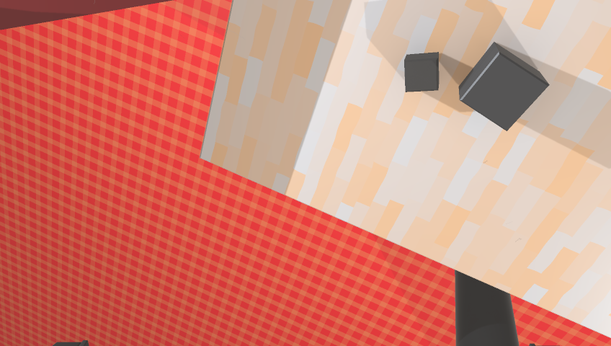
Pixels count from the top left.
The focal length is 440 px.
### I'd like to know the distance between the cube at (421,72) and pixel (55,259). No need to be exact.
Somewhere around 2.23 meters.

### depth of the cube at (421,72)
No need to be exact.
Looks like 0.33 meters.

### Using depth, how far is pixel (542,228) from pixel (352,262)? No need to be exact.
Looks like 1.27 meters.

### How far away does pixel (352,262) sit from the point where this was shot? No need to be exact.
1.61 meters from the camera.

